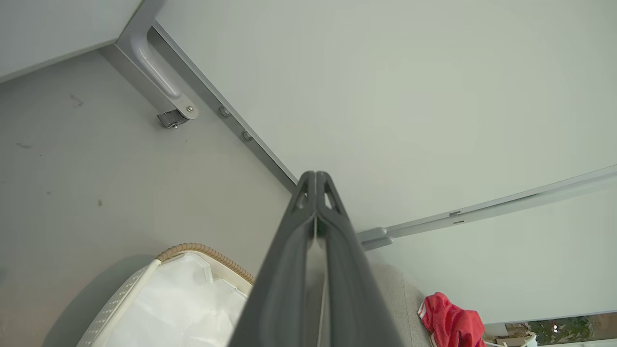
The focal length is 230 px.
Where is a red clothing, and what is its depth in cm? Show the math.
Pixel: (451, 324)
Endpoints: (421, 319), (480, 319)
Apparent size = 480 - 421 = 59 px
Physical size ~ 12.7 cm
Depth = focal length * physical size / apparent size = 230 * 12.7 / 59 = 49.5 cm
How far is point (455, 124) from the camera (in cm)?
59.2
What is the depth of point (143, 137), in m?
0.513
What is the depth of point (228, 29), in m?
0.533
